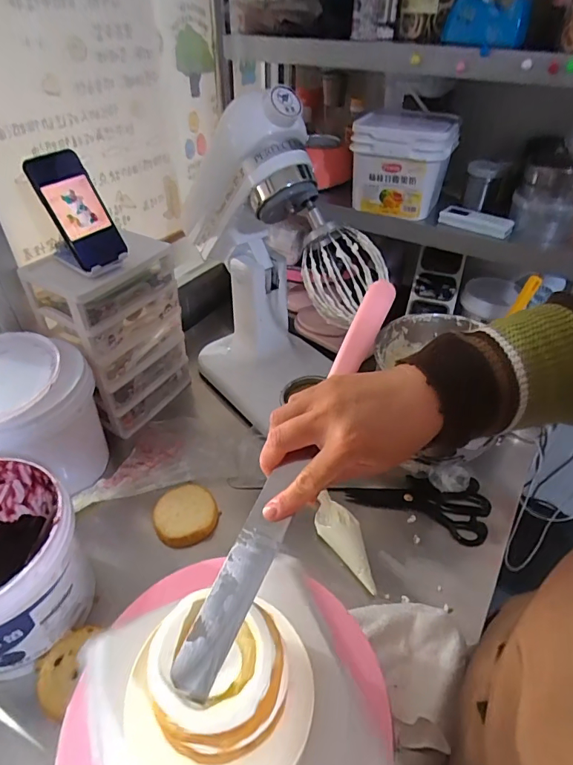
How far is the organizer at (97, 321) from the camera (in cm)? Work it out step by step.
Opposite edges: (56, 256), (126, 439)
Physical size across the view ≈ 34.9 cm
Size in the image = √((126 - 56)² + (439 - 256)²) = 196 px
Focal length ≈ 450 px
Depth = focal length × physical size / size in the image = 450 × 34.9 / 196 = 80.1 cm
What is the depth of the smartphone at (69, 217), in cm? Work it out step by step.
Opposite edges: (45, 154), (107, 265)
Physical size across the view ≈ 18.2 cm
Size in the image = √((107 - 45)² + (265 - 154)²) = 127 px
Depth = focal length × physical size / size in the image = 450 × 18.2 / 127 = 64.5 cm
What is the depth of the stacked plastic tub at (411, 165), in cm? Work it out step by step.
Opposite edges: (406, 110), (406, 220)
Physical size across the view ≈ 20.3 cm
Size in the image = 220 - 110 = 110 px
Depth = focal length × physical size / size in the image = 450 × 20.3 / 110 = 83.0 cm
